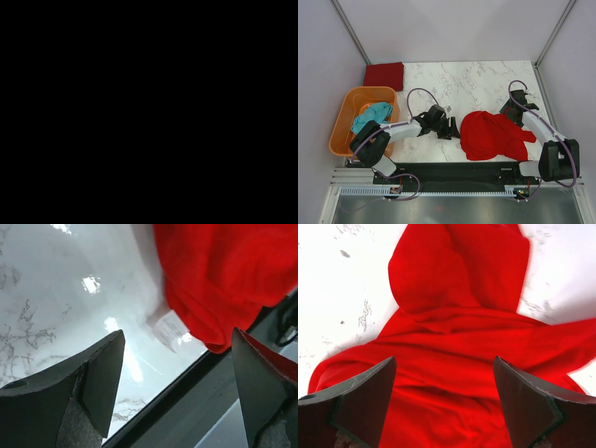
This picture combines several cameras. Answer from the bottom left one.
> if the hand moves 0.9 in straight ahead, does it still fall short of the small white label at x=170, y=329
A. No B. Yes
B
